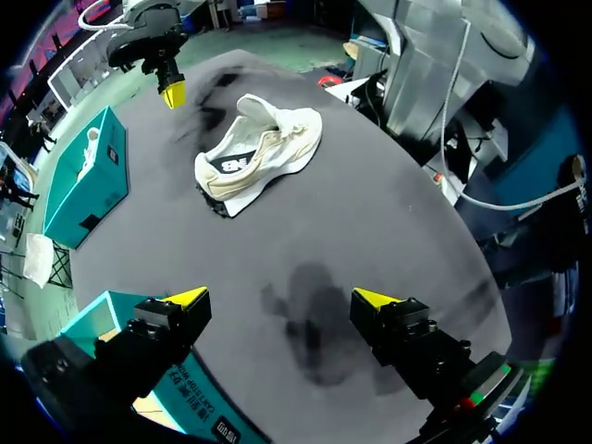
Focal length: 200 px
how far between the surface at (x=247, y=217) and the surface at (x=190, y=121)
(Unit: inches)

14.4

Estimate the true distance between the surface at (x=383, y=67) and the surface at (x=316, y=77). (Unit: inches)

48.2

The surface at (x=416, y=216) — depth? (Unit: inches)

13.2

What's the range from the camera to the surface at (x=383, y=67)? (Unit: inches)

31.0

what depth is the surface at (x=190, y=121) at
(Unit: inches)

17.9

